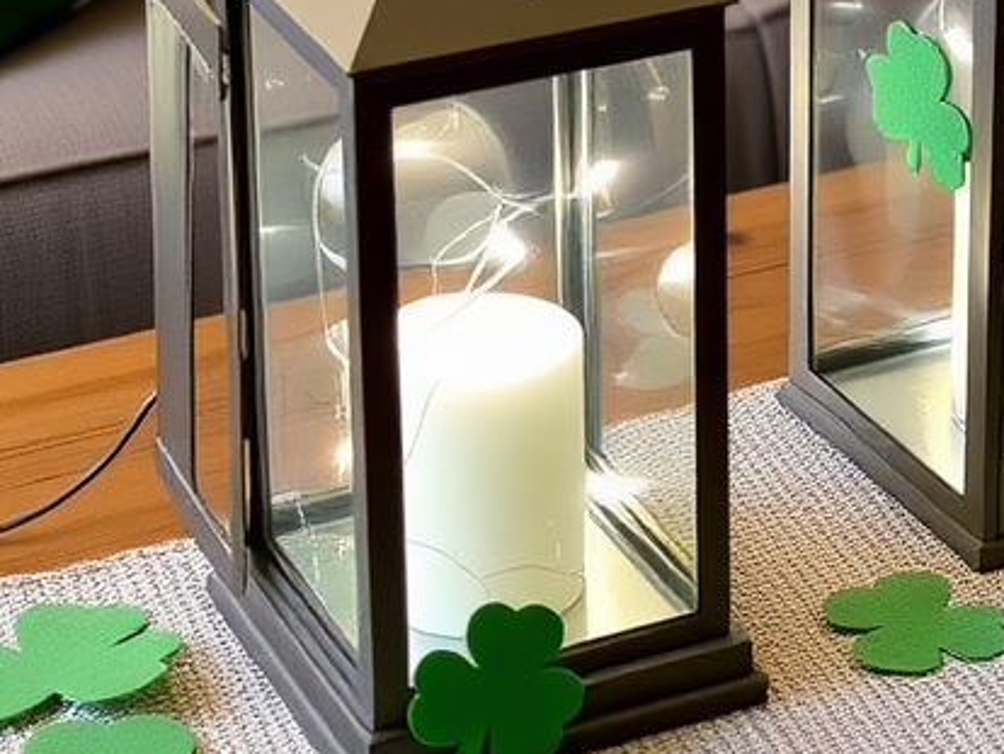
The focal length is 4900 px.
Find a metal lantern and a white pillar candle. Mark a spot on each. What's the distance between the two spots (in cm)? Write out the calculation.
Metal lantern: pixel (452, 282), depth: about 173.4 cm
White pillar candle: pixel (488, 457), depth: about 174.8 cm
Offset in the image plane: about 6.5 cm
Depth offset = 174.8 - 173.4 = 1.4 cm
Straight-line distance = sqrt(offset in the image plane^2 + depth offset^2) = sqrt(6.5^2 + 1.4^2) = 6.6 cm
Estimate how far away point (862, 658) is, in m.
1.828
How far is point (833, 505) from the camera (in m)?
1.921
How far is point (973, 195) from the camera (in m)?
1.828
